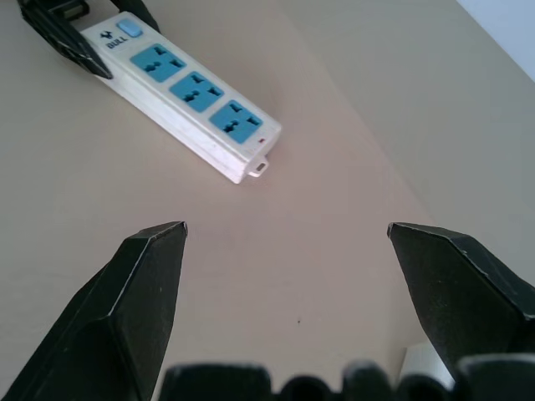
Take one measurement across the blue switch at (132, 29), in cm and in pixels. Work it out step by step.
Real span ≈ 2.0 cm
Edges: (121, 21), (140, 35)
Span in pixels = sqrt((140 - 121)^2 + (35 - 21)^2) = 24 px
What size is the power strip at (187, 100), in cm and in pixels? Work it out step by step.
Real span ≈ 18.2 cm
Edges: (91, 27), (267, 161)
Span in pixels = sqrt((267 - 91)^2 + (161 - 27)^2) = 221 px
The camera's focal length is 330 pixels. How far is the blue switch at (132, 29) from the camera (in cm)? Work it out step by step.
Depth = focal length * real span / span in pixels = 330 * 2.0 / 24 = 27.5 cm
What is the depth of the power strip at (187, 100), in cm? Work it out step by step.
Depth = focal length * real span / span in pixels = 330 * 18.2 / 221 = 27.2 cm
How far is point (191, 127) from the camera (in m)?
0.27
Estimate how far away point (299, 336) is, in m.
0.25
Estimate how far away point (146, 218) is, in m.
0.25
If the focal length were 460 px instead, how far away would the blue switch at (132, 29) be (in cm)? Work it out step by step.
Depth = focal length * real span / span in pixels = 460 * 2.0 / 24 = 38.3 cm
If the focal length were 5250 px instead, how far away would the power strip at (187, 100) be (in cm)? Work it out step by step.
Depth = focal length * real span / span in pixels = 5250 * 18.2 / 221 = 432.4 cm
